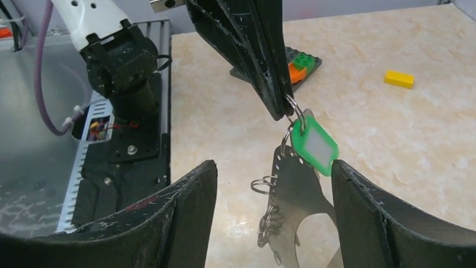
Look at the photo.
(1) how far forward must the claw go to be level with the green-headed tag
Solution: about 1.0 centimeters
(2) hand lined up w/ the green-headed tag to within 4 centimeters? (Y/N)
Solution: Y
